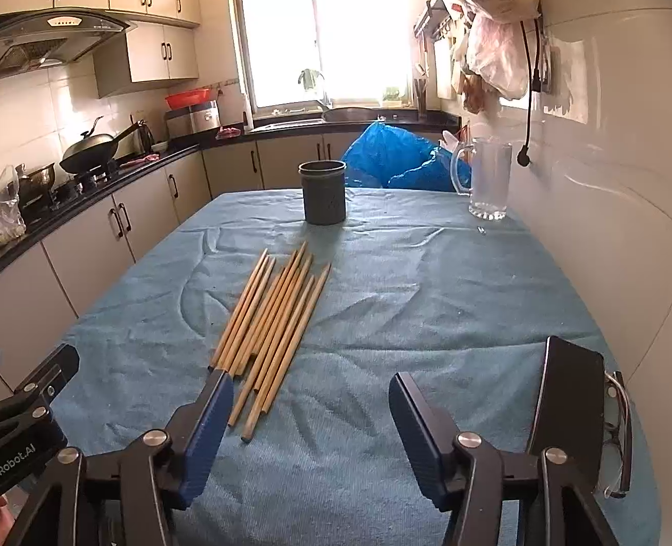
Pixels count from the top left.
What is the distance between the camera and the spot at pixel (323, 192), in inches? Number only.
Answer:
20.3
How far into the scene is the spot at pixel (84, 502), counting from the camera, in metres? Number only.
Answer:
0.041
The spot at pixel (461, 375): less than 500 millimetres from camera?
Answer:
Yes
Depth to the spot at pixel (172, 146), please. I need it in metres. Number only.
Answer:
1.611
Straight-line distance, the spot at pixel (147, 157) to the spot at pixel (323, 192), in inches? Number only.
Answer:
51.7
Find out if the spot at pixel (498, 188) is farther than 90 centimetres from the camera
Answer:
No
